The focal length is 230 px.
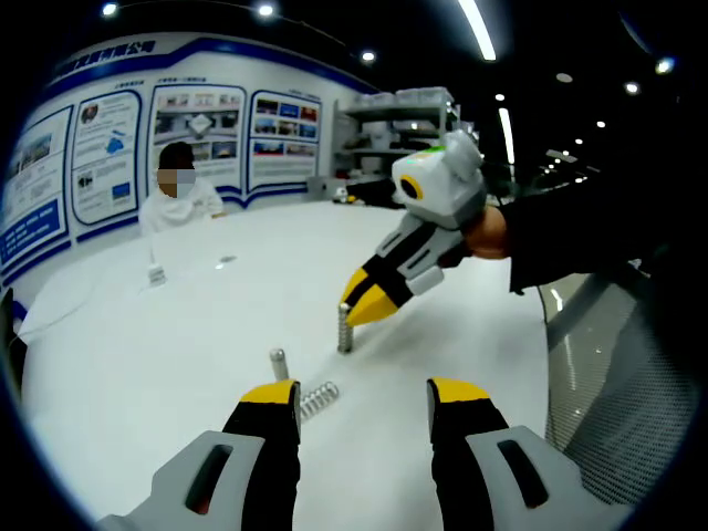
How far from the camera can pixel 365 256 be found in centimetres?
52.6

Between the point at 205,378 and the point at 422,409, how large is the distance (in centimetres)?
21.1

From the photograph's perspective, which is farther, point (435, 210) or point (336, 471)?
point (435, 210)

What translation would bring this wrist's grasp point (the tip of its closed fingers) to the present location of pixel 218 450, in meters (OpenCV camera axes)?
(-0.047, -0.003, -0.069)

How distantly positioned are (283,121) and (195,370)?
2.648 metres

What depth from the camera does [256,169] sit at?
2.075 m

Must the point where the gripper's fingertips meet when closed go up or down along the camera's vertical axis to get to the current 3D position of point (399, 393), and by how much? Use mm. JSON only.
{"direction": "down", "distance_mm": 55}

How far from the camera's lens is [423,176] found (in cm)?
17.4

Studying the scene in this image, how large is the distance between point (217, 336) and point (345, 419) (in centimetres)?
18.3

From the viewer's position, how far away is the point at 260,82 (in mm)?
1639

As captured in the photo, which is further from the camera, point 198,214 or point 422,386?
point 198,214

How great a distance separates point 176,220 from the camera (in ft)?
3.069

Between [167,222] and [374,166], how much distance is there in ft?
8.613

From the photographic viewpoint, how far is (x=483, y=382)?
0.202 metres

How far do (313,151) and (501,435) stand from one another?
2.987 metres

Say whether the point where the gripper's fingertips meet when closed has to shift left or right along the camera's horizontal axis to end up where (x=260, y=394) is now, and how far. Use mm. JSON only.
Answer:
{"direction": "left", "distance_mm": 46}

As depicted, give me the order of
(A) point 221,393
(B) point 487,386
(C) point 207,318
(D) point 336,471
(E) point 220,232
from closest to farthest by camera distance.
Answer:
(D) point 336,471, (A) point 221,393, (B) point 487,386, (C) point 207,318, (E) point 220,232

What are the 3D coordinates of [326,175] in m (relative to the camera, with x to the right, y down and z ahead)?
(-0.416, -1.254, 2.847)

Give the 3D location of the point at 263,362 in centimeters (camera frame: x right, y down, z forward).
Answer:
(-10.0, 9.5, 21.8)

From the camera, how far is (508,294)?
387mm

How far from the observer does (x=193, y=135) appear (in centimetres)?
140.5

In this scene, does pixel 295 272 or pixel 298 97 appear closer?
pixel 295 272

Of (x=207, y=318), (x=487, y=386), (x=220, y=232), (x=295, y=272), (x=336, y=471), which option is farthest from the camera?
(x=220, y=232)

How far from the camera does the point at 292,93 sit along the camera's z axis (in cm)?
198.3

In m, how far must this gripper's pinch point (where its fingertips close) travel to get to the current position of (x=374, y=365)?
0.121

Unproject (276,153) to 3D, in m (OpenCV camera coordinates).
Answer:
(-0.890, -1.273, 2.175)
